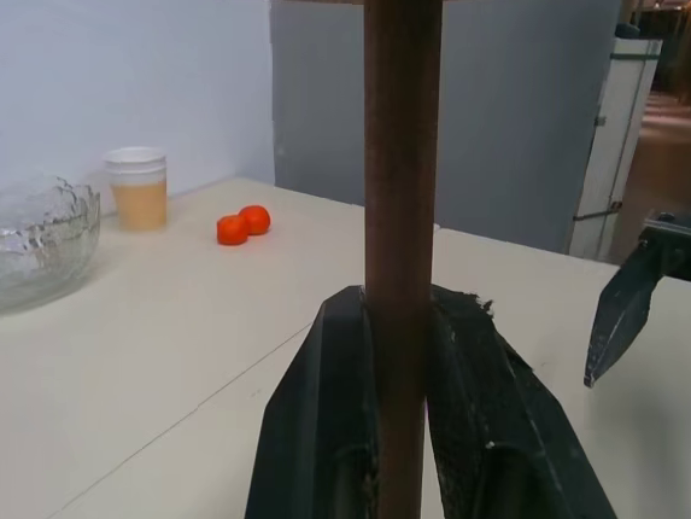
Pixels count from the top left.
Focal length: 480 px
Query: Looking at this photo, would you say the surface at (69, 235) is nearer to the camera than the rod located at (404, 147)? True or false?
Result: False
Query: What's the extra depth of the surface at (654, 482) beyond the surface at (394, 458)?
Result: Around 16.4 centimetres
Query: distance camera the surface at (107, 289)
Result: Around 44.2 centimetres
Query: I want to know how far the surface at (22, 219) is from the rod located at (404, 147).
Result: Around 52.8 centimetres
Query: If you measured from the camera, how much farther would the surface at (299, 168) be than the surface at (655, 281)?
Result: Around 62.1 centimetres
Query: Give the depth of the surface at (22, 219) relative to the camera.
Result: Around 48.1 centimetres
